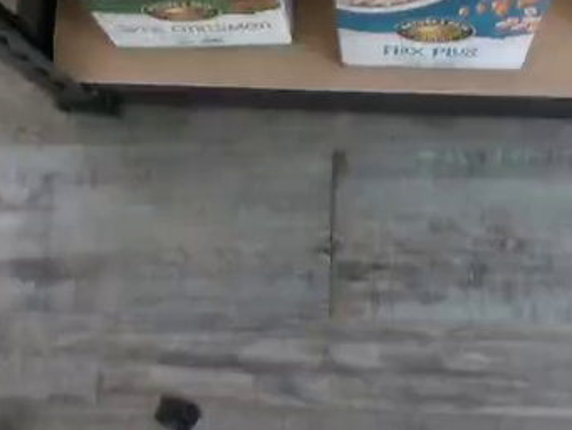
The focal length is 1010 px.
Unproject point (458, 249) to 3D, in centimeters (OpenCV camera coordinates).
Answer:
(13.2, 2.6, 76.8)

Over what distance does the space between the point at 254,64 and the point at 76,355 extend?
0.876ft

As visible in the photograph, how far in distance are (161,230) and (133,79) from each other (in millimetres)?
129

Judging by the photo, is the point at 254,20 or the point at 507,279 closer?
the point at 254,20

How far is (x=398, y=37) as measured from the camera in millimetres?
643

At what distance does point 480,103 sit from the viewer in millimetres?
738

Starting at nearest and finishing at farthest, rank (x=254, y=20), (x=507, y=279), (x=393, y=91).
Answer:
(x=254, y=20), (x=393, y=91), (x=507, y=279)

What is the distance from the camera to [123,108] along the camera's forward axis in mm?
810

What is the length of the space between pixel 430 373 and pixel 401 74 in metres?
0.23

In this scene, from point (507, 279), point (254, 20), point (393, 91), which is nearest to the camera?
point (254, 20)

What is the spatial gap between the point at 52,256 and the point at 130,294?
69 millimetres

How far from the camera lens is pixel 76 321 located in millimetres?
795

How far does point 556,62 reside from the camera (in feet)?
2.31

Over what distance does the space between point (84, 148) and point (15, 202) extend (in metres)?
0.07

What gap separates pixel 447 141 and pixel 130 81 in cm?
24.5

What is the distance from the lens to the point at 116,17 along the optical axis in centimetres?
66.0

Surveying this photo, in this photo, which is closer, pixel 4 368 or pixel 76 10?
pixel 76 10

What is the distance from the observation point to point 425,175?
0.78 m

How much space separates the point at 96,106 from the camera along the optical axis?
780mm

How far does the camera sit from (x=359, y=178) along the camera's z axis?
0.78m

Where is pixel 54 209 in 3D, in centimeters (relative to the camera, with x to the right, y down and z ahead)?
(-18.3, -0.5, 80.8)

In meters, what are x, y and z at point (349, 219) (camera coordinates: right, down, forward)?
(0.049, 0.003, 0.780)

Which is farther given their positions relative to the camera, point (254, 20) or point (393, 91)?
point (393, 91)
